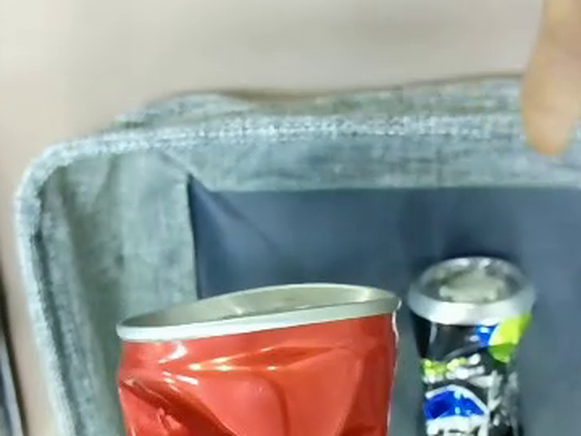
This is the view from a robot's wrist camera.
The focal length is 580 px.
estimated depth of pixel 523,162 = 23 cm
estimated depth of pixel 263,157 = 24 cm
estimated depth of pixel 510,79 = 23 cm
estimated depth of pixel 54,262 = 21 cm
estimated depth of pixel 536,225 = 23 cm
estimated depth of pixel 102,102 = 26 cm
